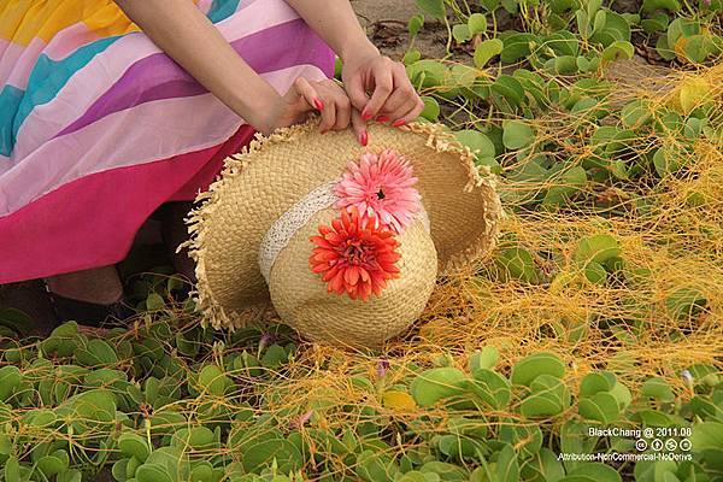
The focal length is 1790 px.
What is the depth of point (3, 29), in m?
2.317
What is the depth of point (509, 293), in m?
2.227
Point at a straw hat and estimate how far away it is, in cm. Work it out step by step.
Pixel: (301, 204)
Opposite edges: (193, 257), (497, 199)
Size in pixels = √((497 - 193)² + (257 - 199)²) = 309 px
Physical size ≈ 35.9 cm
Distance = focal length · physical size / size in pixels = 1790 · 35.9 / 309 = 208.0 cm
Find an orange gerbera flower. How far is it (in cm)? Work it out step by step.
Pixel: (354, 256)
Opposite edges: (312, 236), (398, 276)
Size in pixels = √((398 - 312)² + (276 - 236)²) = 95 px
Physical size ≈ 10.5 cm
Distance = focal length · physical size / size in pixels = 1790 · 10.5 / 95 = 197.8 cm
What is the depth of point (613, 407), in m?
1.860
